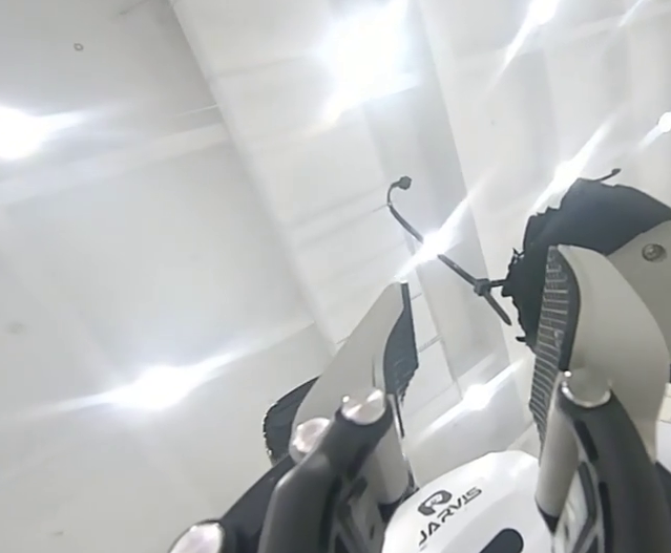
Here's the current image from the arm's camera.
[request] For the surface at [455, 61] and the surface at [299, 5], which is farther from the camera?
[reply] the surface at [455, 61]
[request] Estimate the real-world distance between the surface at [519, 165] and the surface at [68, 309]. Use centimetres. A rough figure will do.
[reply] 312 cm
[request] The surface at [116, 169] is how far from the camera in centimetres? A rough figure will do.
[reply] 261 cm
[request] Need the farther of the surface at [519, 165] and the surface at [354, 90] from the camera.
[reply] the surface at [519, 165]
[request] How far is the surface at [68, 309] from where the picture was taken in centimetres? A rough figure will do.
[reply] 261 cm
